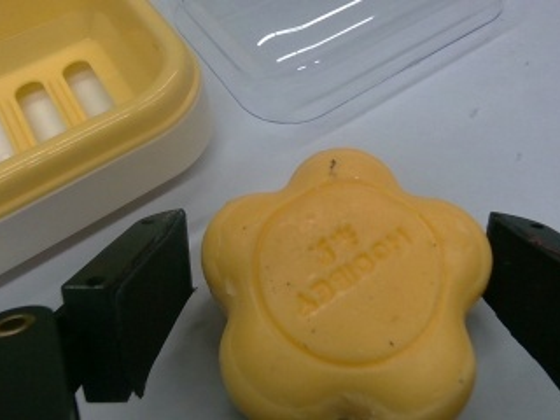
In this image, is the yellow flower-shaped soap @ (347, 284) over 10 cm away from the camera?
No
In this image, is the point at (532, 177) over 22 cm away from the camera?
No
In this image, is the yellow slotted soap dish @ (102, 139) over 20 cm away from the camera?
No
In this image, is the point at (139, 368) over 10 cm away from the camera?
No
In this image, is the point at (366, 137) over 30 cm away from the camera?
No
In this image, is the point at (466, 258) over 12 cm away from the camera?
No
